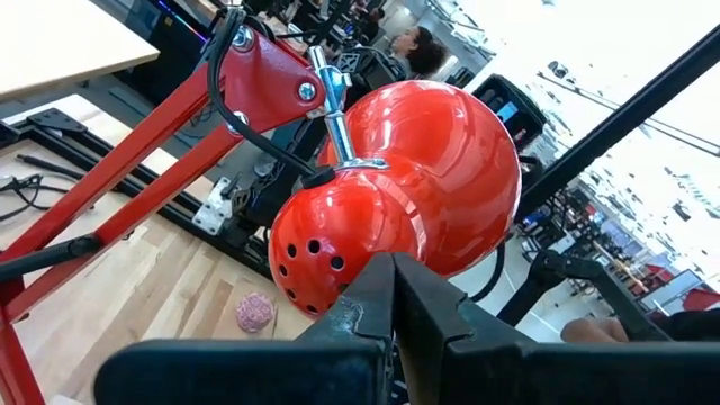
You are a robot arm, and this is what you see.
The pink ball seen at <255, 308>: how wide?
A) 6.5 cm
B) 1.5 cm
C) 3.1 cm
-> A
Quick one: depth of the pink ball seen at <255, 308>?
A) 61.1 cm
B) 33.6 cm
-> A
